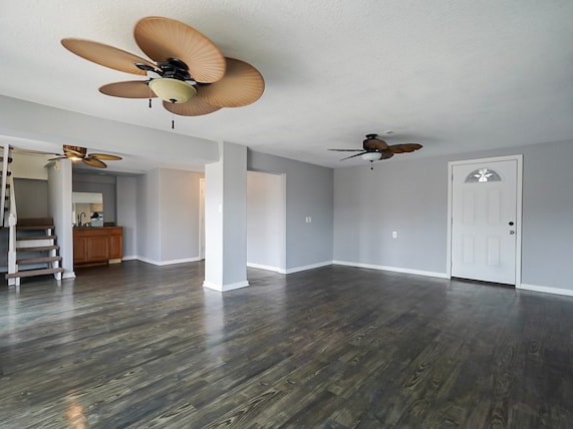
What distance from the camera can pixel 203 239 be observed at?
7.75 metres

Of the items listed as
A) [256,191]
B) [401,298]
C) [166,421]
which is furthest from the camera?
[256,191]

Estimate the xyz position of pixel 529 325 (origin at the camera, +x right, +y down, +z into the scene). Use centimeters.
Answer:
(264, 121, 338)

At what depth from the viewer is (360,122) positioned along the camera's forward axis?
3.61 meters

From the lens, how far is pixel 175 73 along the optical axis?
5.78ft

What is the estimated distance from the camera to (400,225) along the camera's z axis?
6190 millimetres

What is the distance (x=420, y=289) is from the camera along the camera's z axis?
16.0ft

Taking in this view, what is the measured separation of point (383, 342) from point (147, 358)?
6.98 ft

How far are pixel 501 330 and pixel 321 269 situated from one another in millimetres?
3615

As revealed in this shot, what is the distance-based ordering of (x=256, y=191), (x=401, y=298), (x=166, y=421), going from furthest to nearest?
(x=256, y=191)
(x=401, y=298)
(x=166, y=421)

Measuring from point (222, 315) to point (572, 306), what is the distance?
14.8 feet

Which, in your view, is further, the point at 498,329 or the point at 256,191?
the point at 256,191

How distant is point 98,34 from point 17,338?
9.61 feet

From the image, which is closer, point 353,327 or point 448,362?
point 448,362

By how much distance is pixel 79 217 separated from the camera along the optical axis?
24.1 ft

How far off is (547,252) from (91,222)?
30.3 feet

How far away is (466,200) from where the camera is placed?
5431mm

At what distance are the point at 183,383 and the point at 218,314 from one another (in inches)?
56.8

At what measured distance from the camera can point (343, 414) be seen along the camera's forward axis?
73.7 inches

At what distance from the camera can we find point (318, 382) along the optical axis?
2.22 metres

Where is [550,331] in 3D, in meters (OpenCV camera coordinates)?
(2.73, 1.21, 3.22)

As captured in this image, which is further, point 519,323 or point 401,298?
point 401,298

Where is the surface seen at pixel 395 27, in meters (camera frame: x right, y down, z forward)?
(0.63, -1.08, 1.76)
